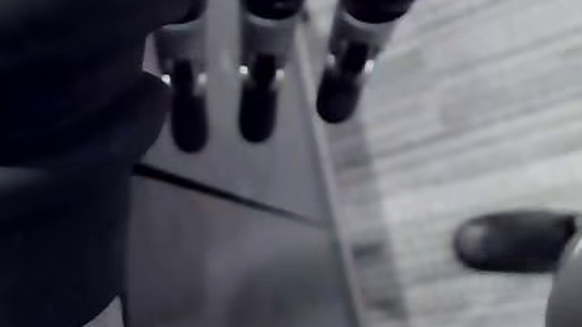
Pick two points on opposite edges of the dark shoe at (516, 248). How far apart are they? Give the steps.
Physical size ≈ 6.6 cm
Endpoints: (516, 211), (516, 272)
Size in pixels = 272 - 211 = 61 px
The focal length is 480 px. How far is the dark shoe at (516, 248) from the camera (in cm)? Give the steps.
Distance = focal length · physical size / size in pixels = 480 · 6.6 / 61 = 51.9 cm
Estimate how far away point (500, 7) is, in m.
0.549
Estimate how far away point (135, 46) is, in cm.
6.2
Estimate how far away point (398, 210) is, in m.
0.587
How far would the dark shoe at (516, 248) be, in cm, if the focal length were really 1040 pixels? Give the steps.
Distance = focal length · physical size / size in pixels = 1040 · 6.6 / 61 = 112.5 cm
